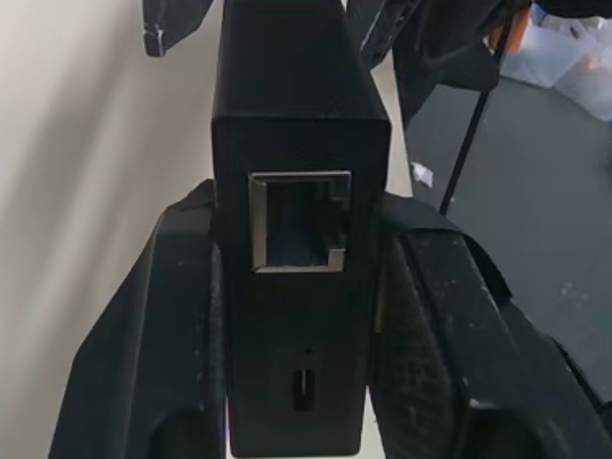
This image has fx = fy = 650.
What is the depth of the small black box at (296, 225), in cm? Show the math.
Actual size ≈ 1.9 cm
Endpoints: (217, 225), (378, 225)
Apparent size = 378 - 217 = 161 px
Depth = focal length × actual size / apparent size = 650 × 1.9 / 161 = 7.7 cm
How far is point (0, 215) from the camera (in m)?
0.209
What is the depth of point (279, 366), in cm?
8.4
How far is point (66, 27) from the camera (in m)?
0.299
